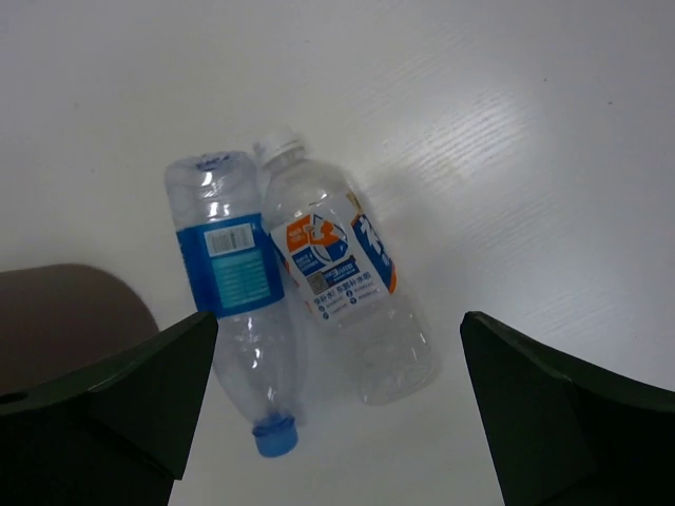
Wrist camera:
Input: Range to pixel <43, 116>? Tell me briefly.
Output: 0.331 m or so.
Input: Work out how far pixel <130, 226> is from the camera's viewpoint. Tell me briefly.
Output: Roughly 0.337 m.
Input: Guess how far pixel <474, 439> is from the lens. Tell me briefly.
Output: Roughly 0.328 m from the viewpoint.
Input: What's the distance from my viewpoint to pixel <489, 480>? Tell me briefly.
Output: It's about 0.332 m away.
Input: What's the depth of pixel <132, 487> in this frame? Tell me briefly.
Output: 0.090 m.
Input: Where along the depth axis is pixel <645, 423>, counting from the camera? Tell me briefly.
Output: Its depth is about 0.059 m.
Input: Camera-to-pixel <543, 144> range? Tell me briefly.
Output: It's about 0.286 m away.
